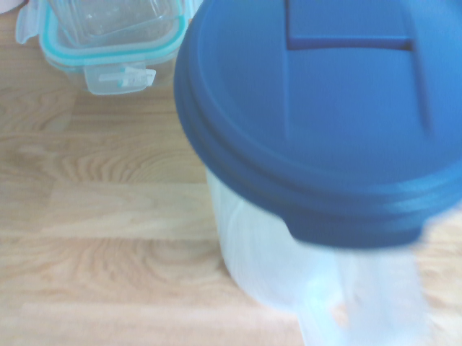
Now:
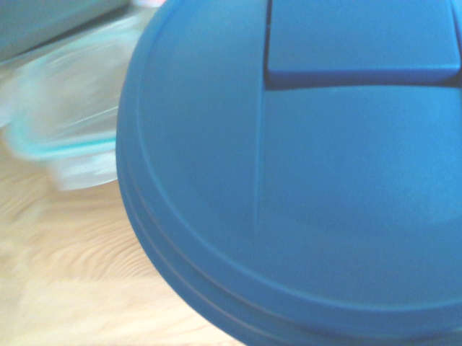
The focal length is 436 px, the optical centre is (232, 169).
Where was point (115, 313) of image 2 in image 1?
[139, 212]
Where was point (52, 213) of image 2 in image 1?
[78, 123]
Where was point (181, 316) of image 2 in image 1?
[200, 217]
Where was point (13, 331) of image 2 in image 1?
[42, 224]
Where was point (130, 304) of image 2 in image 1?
[153, 205]
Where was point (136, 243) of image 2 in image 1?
[158, 154]
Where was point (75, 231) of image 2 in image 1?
[100, 140]
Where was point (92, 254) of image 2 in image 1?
[117, 161]
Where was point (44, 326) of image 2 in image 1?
[72, 221]
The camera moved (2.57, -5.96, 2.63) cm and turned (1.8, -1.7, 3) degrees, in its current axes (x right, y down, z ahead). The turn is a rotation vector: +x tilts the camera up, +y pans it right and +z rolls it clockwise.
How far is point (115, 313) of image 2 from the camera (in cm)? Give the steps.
Match in image 1: (139, 212)
Lens distortion: small
With the camera's turn undone = (139, 212) rotated by (-1.8, 1.7, -3) degrees = (155, 230)
Parallax in y = 230 - 313 = -83 px
Pixels from centre = 230 - 169 = 61 px
Depth = (focal length * move down - pixels from centre * move ahead) / parallax = (436 * (-5.96) - 61 * 2.63) / (-83) = (-2598.56 - 160.43) / (-83) = -2758.99 / (-83) = 33.2 cm
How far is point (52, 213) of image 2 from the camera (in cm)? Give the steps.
Match in image 1: (78, 123)
Lens distortion: small
With the camera's turn undone = (78, 123) rotated by (-1.8, 1.7, -3) degrees = (91, 145)
Parallax in y = 145 - 213 = -68 px
Pixels from centre = 145 - 169 = -24 px
Depth = (focal length * move down - pixels from centre * move ahead) / parallax = (436 * (-5.96) - (-24) * 2.63) / (-68) = (-2598.56 - (-63.12)) / (-68) = -2535.44 / (-68) = 37.3 cm
